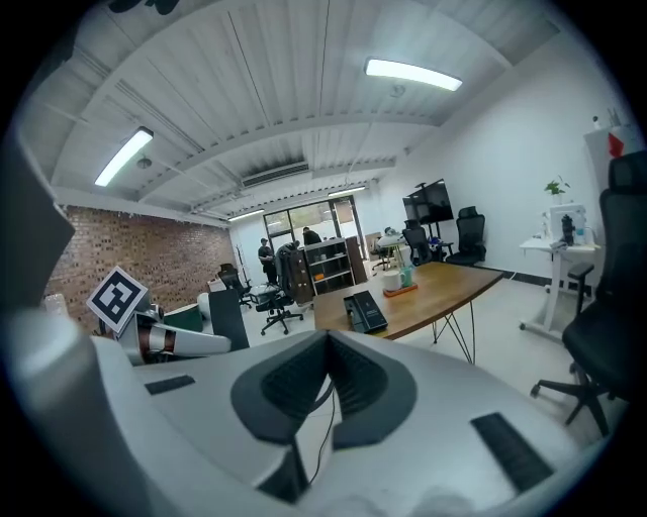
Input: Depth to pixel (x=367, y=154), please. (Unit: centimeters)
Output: about 286.8 cm
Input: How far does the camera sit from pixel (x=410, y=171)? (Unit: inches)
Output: about 108.5 in
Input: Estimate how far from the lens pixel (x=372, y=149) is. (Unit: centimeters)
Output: about 267.7 cm
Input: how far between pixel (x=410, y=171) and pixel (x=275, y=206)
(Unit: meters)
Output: about 3.518 m
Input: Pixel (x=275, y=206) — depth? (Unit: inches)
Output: about 160.3 in
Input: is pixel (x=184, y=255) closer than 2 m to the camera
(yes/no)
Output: no
